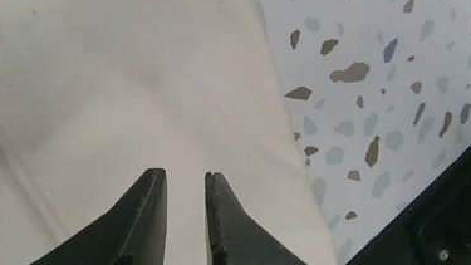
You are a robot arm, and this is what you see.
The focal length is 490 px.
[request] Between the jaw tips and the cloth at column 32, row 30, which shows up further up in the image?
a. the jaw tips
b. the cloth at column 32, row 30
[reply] b.
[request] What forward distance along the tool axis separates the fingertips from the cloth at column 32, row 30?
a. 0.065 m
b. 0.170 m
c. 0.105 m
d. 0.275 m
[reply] a.
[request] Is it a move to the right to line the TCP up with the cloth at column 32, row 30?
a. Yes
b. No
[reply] b.
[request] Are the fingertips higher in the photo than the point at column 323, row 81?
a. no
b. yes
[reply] a.
